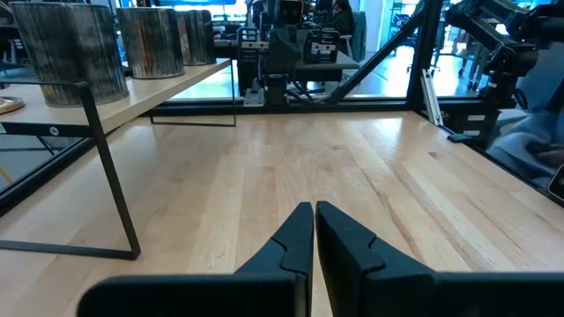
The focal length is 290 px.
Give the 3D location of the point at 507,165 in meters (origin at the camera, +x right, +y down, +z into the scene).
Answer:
(0.368, 0.007, 0.466)

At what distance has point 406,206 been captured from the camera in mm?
372

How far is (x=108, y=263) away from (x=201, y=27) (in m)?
0.39

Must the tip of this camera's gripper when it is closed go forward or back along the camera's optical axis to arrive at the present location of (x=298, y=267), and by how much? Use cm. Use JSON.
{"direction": "back", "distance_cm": 5.0}

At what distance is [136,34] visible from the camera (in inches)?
14.48

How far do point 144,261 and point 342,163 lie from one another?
1.065ft

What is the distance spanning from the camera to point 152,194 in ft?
1.32

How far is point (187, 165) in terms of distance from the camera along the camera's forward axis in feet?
1.57

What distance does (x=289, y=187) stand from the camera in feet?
1.37

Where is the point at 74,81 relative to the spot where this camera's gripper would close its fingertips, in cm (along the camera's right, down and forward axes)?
(-20.3, -9.3, 15.0)

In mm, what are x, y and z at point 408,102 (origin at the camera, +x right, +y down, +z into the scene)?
(325, -155, 745)

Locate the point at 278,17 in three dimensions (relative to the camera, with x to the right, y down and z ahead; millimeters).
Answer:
(-11, -255, 502)

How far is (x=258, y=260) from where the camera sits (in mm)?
64

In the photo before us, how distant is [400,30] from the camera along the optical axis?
0.66 metres

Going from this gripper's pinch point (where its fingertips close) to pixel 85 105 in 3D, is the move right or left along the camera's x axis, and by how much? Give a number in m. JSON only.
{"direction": "left", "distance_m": 0.163}

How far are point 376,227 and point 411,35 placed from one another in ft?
1.77

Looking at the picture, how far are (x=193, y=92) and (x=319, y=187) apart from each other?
0.59 meters

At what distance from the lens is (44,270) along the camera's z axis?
27.9 centimetres

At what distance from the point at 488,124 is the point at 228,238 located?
0.78 meters

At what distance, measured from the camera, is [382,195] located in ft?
1.30

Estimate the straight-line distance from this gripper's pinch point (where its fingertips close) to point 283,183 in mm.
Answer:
317

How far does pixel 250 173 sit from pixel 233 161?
0.05 meters

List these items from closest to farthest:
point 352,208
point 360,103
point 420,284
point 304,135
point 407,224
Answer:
point 420,284 < point 407,224 < point 352,208 < point 304,135 < point 360,103

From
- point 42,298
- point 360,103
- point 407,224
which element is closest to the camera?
point 42,298

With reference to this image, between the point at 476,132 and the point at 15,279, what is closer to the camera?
the point at 15,279

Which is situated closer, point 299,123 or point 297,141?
point 297,141

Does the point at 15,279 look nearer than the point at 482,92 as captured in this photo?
Yes
